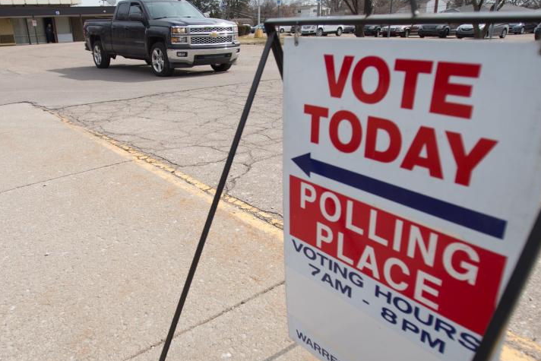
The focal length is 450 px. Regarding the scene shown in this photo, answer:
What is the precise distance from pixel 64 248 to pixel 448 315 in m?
2.92

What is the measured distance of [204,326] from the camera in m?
2.52

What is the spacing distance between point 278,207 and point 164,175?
5.23 ft

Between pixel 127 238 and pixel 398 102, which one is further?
pixel 127 238

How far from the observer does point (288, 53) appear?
1616 mm

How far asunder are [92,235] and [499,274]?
3128 mm

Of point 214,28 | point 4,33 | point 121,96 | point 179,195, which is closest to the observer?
point 179,195

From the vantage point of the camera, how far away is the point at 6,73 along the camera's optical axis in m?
16.4

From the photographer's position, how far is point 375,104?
1.39 metres

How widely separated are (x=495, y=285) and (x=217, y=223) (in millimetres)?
2741

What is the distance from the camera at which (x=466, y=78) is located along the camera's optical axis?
3.86 ft

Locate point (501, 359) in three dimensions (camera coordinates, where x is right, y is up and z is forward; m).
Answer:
(1.17, -0.92, 2.36)

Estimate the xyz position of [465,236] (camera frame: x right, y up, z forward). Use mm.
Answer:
(522, -156, 1261)

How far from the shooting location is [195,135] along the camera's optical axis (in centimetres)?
675

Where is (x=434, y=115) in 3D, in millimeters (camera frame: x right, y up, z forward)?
(430, 171, 1251)

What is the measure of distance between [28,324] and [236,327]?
1.25m

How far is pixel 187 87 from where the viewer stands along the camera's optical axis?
442 inches

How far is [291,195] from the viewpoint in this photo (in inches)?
70.9

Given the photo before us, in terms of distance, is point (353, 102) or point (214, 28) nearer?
point (353, 102)

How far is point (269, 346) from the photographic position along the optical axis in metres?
2.39

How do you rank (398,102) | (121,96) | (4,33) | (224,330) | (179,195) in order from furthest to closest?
(4,33) → (121,96) → (179,195) → (224,330) → (398,102)

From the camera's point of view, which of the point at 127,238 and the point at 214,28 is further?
the point at 214,28

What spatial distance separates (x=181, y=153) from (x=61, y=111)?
13.8 feet
